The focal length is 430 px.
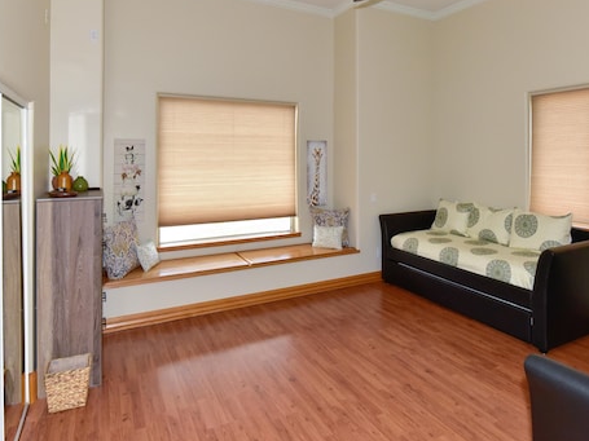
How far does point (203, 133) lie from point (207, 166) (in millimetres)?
352

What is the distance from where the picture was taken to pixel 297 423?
8.30ft

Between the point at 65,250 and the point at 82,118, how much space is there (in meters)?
1.34

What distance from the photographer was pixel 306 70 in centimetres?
531

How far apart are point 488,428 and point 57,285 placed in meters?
2.81

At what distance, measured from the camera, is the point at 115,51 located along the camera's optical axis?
4.36 m

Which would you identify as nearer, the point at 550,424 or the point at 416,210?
the point at 550,424

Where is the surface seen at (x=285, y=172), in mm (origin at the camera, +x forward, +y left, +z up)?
(5276, 100, 582)

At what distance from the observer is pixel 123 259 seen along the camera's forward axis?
13.6 feet

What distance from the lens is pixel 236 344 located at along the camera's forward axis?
3.68 m

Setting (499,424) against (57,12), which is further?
(57,12)

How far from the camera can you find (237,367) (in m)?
3.26

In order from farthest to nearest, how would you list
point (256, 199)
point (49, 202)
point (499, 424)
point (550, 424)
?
1. point (256, 199)
2. point (49, 202)
3. point (499, 424)
4. point (550, 424)

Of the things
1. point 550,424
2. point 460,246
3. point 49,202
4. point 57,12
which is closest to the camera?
point 550,424

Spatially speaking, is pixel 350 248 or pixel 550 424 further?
pixel 350 248

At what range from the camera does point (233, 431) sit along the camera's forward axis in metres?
2.48

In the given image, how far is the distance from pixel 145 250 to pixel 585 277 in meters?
3.97

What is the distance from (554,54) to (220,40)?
3460 millimetres

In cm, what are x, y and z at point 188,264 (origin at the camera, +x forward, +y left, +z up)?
(454, 108, -46)

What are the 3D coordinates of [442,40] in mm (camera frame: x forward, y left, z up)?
(5436, -1906, 2317)

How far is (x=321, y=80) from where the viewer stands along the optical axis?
214 inches

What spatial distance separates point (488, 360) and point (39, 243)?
3270 mm

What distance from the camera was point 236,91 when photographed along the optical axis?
4.91 meters
